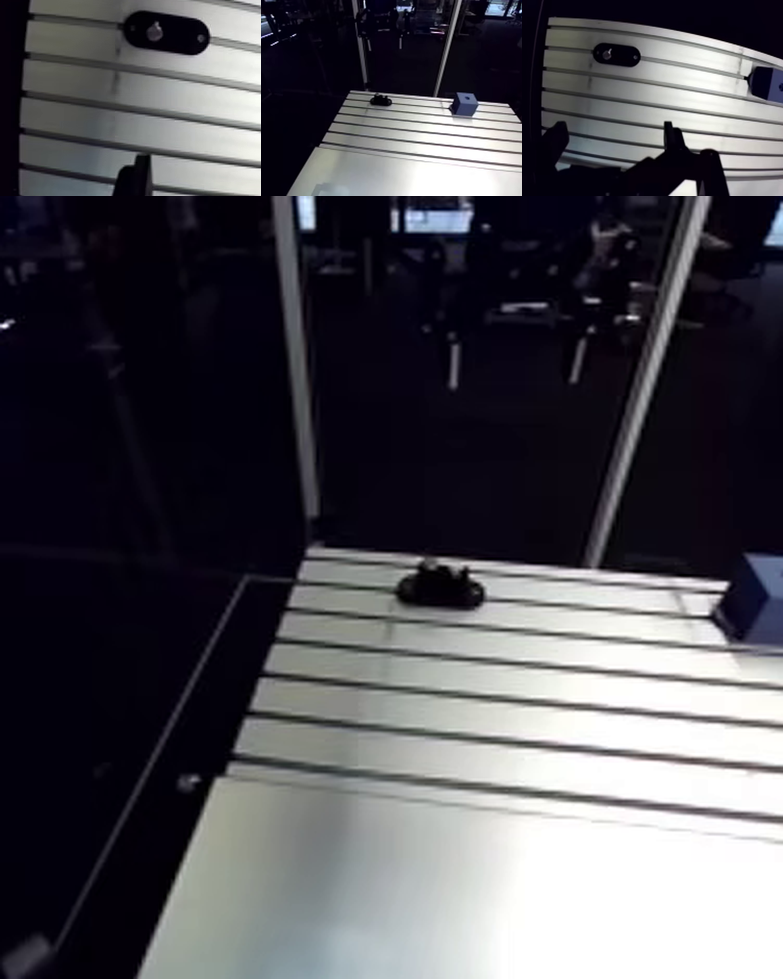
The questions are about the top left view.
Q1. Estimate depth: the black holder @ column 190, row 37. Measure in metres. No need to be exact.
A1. 0.42 metres or so.

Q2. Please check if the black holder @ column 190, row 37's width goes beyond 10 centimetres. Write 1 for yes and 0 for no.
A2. 0

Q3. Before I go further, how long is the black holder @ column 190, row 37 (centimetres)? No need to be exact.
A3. 11 centimetres.

